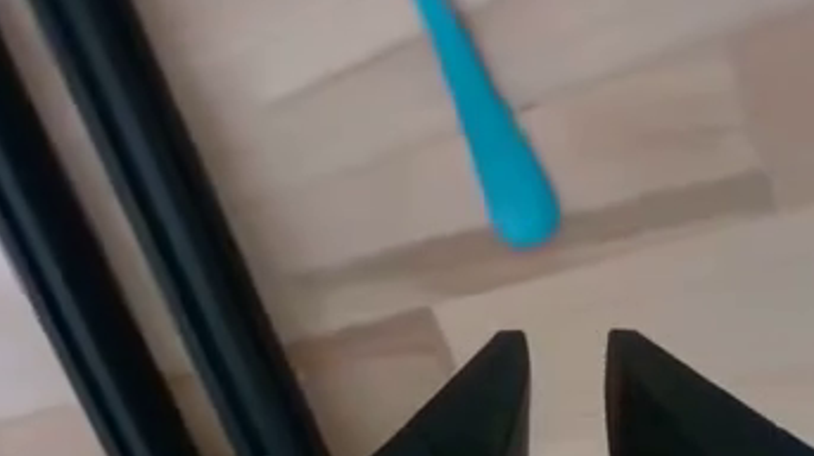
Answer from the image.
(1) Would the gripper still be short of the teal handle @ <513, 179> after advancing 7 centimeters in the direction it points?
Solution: yes
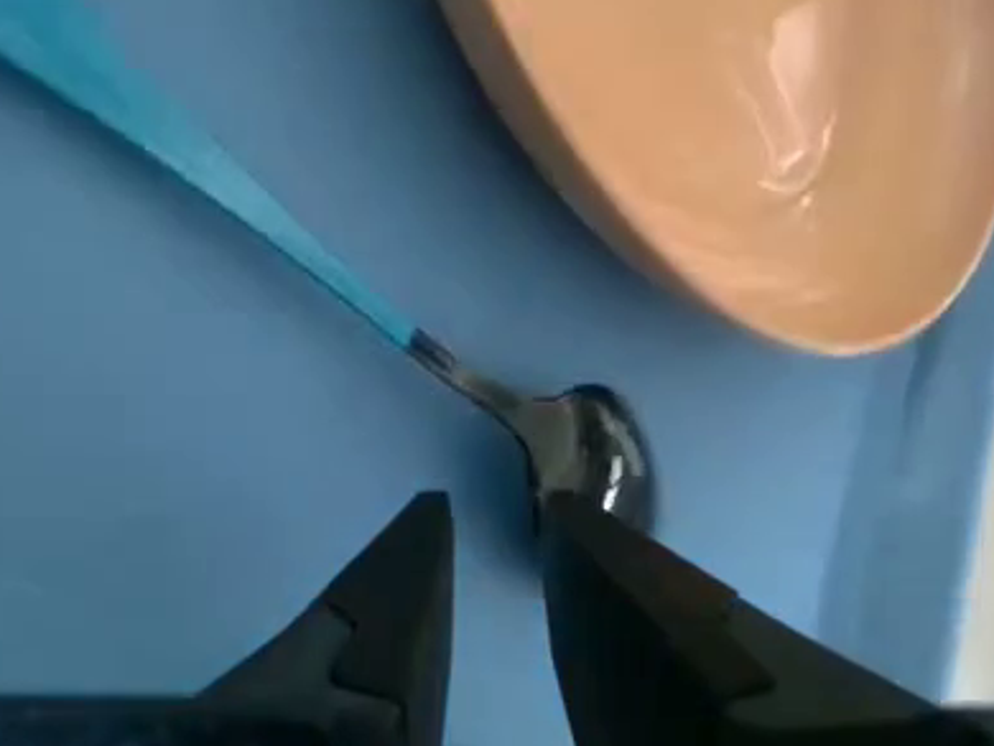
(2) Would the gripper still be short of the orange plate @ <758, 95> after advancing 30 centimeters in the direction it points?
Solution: no
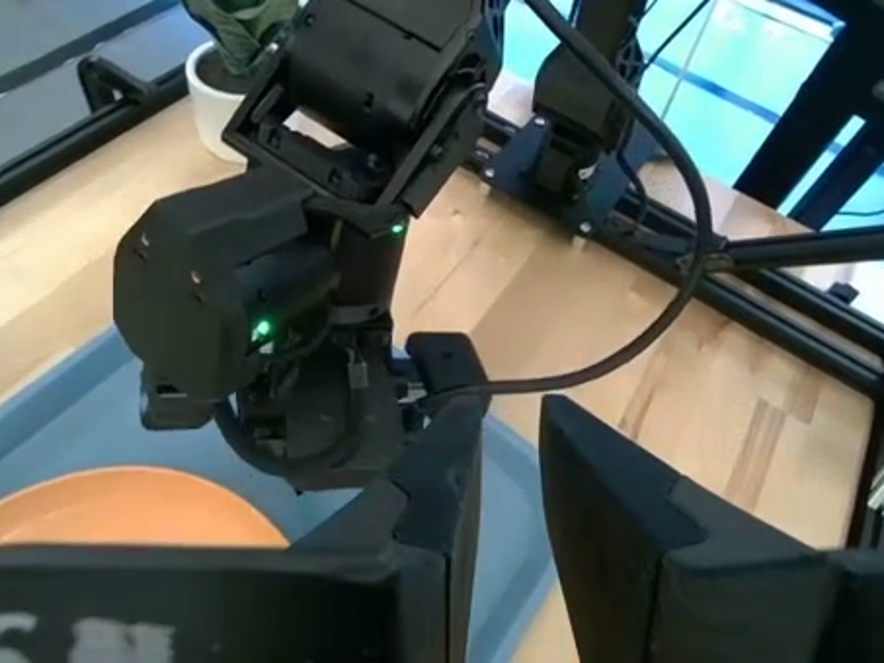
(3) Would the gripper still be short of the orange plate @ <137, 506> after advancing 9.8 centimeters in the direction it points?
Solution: yes
